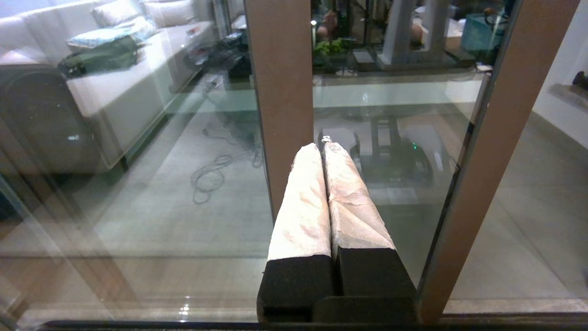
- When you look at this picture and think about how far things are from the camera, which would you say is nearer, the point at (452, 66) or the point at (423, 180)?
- The point at (452, 66)
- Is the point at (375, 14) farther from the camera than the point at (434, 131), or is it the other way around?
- The point at (434, 131)
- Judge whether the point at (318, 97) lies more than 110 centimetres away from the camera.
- No
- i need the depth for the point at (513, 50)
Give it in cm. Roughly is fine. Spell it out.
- Forty-five centimetres
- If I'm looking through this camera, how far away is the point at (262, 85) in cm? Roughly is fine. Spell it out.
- Forty-four centimetres
